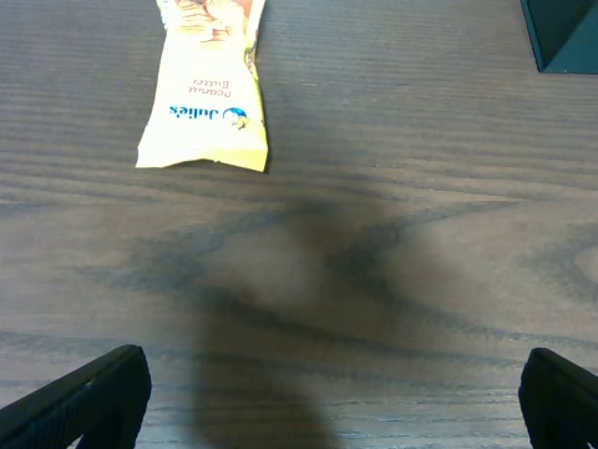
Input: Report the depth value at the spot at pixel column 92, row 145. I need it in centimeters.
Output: 22.9 cm
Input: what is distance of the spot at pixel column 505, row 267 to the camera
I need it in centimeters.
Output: 20.4 cm
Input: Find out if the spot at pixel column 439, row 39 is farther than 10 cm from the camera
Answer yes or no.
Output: Yes
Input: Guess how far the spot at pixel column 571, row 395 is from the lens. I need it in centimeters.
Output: 7.1 cm
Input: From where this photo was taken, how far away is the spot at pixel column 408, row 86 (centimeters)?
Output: 24.4 cm
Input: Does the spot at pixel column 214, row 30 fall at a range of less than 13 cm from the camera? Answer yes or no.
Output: No
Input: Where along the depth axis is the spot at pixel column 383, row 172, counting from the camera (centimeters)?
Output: 22.3 cm
